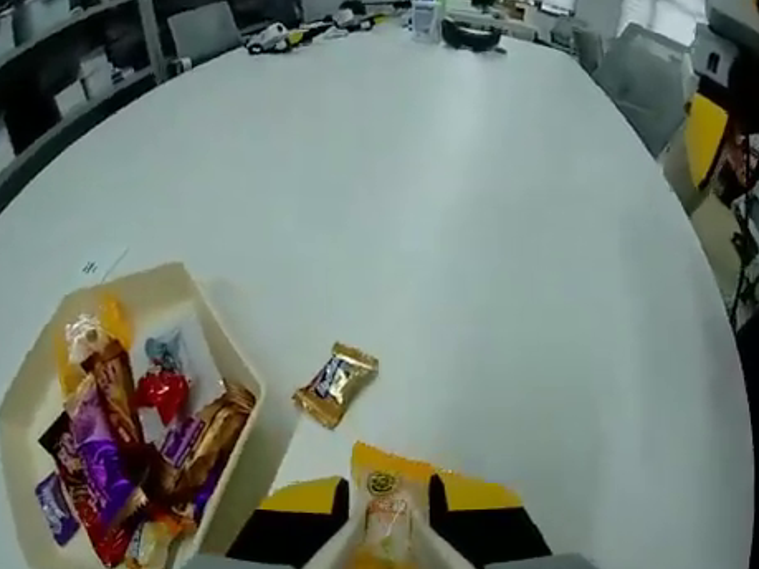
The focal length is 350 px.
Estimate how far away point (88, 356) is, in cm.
16.2
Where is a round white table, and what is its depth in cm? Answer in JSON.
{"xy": [478, 258], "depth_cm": 24.0}
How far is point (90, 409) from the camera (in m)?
0.134
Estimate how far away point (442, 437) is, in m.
0.169
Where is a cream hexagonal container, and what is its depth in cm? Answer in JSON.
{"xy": [189, 311], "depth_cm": 18.9}
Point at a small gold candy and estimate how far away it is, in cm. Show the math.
Location: (336, 382)
Endpoints: (311, 415), (359, 350)
Span in the image = √((359 − 311)² + (415 − 350)²) = 81 px
Real span ≈ 4.4 cm
Distance from the camera = focal length × real span ÷ span in the image = 350 × 4.4 ÷ 81 = 19.0 cm
